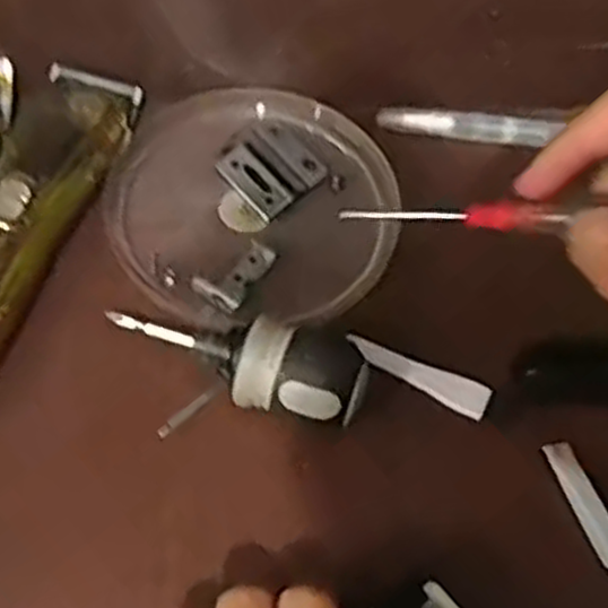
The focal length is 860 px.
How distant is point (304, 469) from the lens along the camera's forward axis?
0.351 metres

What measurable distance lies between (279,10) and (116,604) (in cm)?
27.0

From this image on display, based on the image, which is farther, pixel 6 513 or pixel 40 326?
pixel 40 326

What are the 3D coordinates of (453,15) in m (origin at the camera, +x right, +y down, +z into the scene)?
(0.068, -0.133, 0.414)

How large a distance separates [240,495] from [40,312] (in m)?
0.118

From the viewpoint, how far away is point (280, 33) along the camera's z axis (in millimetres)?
414

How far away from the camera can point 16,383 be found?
1.154 feet

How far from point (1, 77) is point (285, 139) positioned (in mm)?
141

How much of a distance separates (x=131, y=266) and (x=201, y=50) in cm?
11.2

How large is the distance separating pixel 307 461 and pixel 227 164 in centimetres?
15.2

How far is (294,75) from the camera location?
43.6 cm

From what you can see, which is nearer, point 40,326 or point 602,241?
point 602,241

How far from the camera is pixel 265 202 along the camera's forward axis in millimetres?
410

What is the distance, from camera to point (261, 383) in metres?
0.334

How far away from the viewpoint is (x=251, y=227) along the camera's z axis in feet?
1.323

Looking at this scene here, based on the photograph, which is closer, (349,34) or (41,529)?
(41,529)

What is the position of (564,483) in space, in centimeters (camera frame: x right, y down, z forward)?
(10.5, 7.3, 35.4)

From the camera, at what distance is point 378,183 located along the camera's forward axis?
16.51 inches

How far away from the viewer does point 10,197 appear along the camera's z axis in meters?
0.354

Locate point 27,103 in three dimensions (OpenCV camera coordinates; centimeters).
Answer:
(-13.5, -9.7, 41.3)

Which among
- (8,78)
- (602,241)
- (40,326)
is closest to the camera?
(602,241)

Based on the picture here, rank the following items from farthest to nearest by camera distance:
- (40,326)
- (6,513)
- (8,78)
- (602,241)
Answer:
(8,78) → (40,326) → (6,513) → (602,241)

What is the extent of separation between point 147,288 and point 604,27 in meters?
0.240
